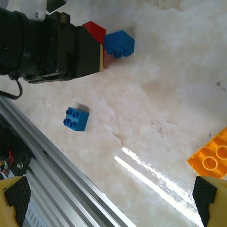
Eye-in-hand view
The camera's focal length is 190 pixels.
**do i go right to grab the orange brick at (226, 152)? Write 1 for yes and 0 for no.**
1

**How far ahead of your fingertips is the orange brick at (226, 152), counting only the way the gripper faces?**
Only counting the approach direction, the orange brick at (226, 152) is forward of the fingertip plane by 6.7 centimetres.

